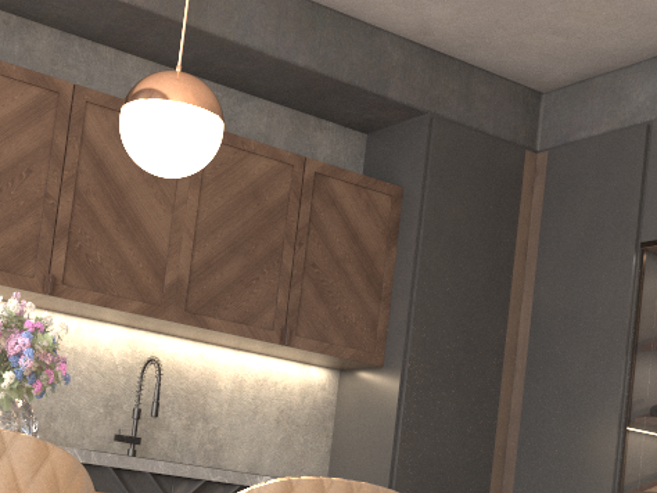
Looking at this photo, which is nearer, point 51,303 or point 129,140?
point 129,140

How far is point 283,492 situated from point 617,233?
13.2 ft

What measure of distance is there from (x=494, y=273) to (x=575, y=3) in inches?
51.8

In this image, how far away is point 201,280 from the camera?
17.3ft

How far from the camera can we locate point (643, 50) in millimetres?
5757

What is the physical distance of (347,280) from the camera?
570 centimetres

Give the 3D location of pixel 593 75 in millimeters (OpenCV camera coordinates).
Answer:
(1256, -795, 6087)

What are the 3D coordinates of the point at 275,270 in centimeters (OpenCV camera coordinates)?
(-24, 11, 548)

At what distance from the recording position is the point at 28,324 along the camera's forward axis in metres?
2.49

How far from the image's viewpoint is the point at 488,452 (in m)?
5.86

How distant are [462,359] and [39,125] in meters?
2.24

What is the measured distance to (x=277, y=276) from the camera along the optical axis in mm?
5486

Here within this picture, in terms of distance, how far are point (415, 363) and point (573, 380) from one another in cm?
73

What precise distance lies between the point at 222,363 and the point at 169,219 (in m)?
0.81

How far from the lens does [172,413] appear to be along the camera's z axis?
5474 millimetres

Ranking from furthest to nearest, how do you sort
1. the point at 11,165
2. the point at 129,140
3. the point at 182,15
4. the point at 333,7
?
the point at 333,7 → the point at 182,15 → the point at 11,165 → the point at 129,140

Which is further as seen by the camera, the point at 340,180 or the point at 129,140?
the point at 340,180

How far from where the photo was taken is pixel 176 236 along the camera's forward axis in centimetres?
521

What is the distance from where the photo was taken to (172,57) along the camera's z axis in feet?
18.3

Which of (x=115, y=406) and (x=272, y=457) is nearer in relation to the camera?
(x=115, y=406)

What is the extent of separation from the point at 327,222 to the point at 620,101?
1.48 m

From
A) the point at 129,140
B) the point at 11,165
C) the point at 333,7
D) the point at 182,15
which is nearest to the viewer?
the point at 129,140

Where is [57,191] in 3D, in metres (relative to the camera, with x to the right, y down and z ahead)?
(-1.08, -0.22, 4.93)
